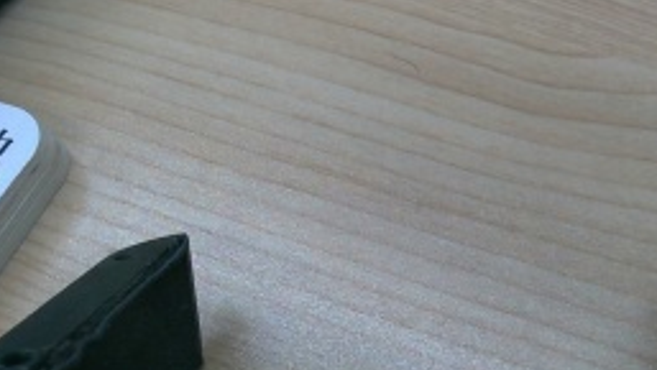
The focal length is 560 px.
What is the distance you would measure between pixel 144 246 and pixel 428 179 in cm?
5.6

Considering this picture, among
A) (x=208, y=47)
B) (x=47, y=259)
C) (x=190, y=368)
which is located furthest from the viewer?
(x=208, y=47)

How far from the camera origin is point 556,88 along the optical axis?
4.73 inches

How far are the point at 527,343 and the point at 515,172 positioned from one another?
0.036m

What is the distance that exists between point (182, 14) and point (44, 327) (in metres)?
0.100

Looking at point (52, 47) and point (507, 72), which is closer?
point (507, 72)

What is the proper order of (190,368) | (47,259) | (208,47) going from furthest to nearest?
(208,47)
(47,259)
(190,368)

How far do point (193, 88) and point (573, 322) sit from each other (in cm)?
9.5

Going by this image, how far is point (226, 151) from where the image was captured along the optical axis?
0.122 metres

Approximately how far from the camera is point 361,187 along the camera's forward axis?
0.372 feet

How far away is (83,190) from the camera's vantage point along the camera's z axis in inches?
4.78

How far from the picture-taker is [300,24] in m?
0.139

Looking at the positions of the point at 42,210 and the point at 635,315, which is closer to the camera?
the point at 635,315

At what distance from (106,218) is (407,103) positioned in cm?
6.6

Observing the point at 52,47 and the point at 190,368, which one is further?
the point at 52,47

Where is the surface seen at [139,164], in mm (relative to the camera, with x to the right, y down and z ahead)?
(-39, -4, 123)

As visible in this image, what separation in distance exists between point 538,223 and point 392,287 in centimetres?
3.1

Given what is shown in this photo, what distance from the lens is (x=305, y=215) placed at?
0.111 meters

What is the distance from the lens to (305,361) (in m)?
0.097

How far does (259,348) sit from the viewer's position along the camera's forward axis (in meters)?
0.099

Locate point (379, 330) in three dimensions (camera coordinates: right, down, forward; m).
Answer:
(0.009, 0.026, 0.097)

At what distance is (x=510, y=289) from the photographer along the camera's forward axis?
98 mm

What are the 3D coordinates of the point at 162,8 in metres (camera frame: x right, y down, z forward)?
(-0.040, -0.043, 0.147)
